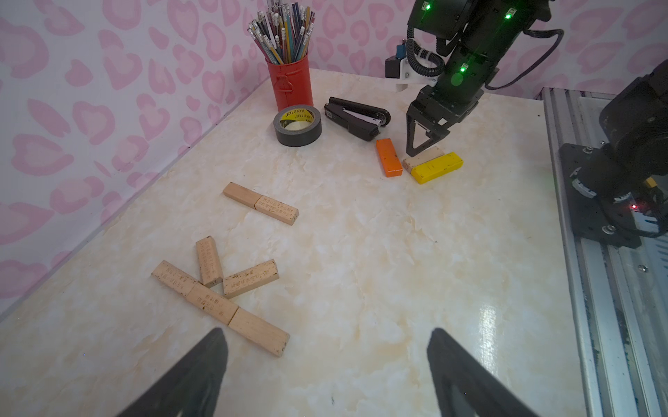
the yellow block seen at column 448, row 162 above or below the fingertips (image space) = Above
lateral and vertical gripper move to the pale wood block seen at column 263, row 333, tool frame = Left: 7.8 cm / down: 17.2 cm
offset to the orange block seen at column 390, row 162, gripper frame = Right: 11.8 cm / down: 3.9 cm / forward: 35.8 cm
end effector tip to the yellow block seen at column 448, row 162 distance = 41.1 cm
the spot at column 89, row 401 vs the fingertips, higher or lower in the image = Lower
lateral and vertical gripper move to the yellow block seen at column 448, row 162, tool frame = Right: 21.9 cm / down: 3.6 cm
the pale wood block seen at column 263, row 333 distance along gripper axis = 12.8 cm
